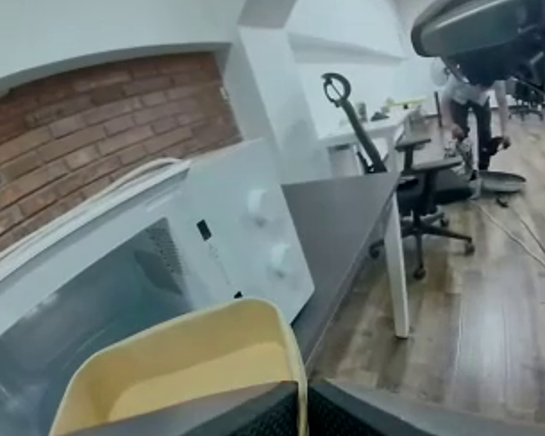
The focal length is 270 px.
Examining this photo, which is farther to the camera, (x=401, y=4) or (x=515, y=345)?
(x=401, y=4)

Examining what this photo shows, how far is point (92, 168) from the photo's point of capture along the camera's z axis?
814mm

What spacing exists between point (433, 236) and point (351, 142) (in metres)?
0.861

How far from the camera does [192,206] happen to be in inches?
11.15

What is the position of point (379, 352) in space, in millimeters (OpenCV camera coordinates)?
(453, 580, 1015)

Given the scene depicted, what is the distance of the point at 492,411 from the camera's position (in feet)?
1.984

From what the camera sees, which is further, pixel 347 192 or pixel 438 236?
pixel 438 236

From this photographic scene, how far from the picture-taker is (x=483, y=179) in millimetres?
1786

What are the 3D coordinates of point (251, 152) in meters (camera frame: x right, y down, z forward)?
(-0.025, -0.074, 0.305)

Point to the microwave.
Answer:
[74, 304]

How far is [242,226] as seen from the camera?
0.296 meters

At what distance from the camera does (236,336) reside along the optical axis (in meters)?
0.159

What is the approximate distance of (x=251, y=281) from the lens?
1.030 ft

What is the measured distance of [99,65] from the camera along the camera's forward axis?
80.6 centimetres

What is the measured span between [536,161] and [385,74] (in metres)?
2.279

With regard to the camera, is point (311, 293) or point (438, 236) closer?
point (311, 293)

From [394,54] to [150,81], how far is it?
154.93 inches

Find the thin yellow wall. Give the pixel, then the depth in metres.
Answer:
(188, 365), 0.165 metres

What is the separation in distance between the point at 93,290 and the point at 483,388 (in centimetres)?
120.0
